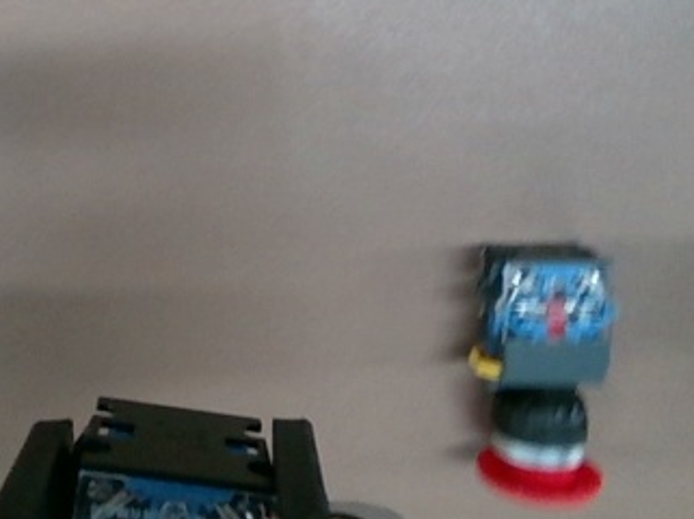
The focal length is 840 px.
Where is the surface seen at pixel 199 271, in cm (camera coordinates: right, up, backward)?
(-4.9, -0.4, -27.9)

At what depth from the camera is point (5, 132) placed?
260mm

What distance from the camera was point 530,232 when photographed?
11.24 inches

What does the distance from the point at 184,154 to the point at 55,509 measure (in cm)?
14.9

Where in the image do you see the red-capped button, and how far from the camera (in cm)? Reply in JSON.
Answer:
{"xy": [543, 375], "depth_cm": 27.0}

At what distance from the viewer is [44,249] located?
27.2 centimetres

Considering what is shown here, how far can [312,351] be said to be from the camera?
0.29 meters

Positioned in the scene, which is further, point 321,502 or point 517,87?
point 517,87

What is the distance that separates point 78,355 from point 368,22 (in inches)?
5.83

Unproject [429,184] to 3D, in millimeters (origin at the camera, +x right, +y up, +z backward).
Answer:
(26, 25, -278)

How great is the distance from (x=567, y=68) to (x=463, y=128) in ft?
0.12

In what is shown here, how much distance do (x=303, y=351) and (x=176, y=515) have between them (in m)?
0.15

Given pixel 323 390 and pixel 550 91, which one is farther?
pixel 323 390

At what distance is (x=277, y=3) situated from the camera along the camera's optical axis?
257 millimetres

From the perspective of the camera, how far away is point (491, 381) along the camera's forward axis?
0.924ft

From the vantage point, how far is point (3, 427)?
288mm

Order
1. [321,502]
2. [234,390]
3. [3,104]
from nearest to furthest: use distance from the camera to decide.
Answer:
[321,502], [3,104], [234,390]

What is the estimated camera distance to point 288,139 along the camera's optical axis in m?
0.27
